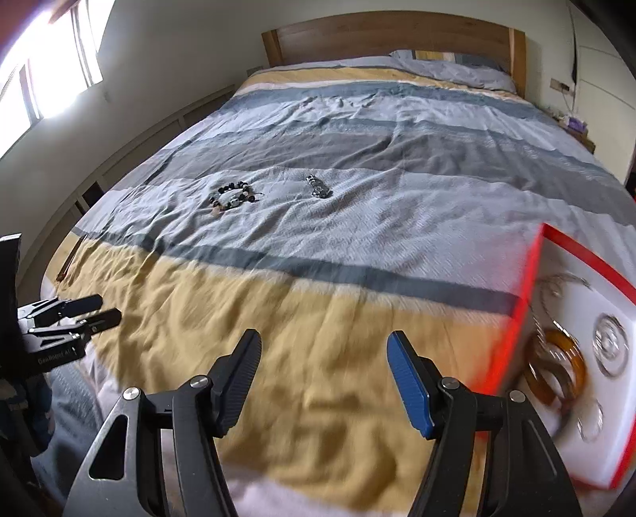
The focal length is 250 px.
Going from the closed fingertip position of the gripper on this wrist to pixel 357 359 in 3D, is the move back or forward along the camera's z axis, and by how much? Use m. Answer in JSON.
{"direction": "forward", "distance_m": 0.039}

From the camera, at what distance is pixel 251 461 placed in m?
0.130

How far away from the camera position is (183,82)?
114.4 centimetres

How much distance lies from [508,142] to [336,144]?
36.9cm

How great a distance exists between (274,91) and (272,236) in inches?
45.49

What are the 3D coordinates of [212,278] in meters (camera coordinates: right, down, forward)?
(-0.118, 0.008, 0.241)

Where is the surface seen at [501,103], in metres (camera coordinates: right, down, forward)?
(0.709, -0.667, 0.602)

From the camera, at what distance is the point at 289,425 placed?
0.142 metres

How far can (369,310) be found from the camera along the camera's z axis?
0.629 feet

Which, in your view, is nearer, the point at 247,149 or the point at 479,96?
the point at 247,149

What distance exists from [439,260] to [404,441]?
0.515 ft

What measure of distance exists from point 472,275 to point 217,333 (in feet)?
0.763

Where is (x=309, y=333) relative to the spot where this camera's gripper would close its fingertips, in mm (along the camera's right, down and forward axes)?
(-12, 12, 58)

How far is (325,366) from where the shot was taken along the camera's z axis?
16.8cm

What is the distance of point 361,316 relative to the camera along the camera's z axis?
190mm

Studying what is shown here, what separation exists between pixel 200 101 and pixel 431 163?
1.900 metres

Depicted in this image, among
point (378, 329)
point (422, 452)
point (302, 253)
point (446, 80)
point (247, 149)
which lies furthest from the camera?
point (446, 80)

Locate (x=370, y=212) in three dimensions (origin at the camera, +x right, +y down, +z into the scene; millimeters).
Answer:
(52, -65, 266)

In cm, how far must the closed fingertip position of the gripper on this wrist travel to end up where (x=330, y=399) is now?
5.6

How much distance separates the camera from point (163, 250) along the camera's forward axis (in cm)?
29.7

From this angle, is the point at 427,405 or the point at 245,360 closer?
the point at 427,405

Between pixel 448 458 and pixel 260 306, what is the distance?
188 mm

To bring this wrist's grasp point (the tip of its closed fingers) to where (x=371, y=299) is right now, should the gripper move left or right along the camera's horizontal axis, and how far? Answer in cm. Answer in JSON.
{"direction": "right", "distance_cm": 3.8}

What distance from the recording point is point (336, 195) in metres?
0.298

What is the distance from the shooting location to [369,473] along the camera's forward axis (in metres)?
0.116

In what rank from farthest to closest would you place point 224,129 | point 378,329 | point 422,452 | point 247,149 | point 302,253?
1. point 224,129
2. point 247,149
3. point 302,253
4. point 378,329
5. point 422,452

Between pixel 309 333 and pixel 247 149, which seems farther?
pixel 247 149
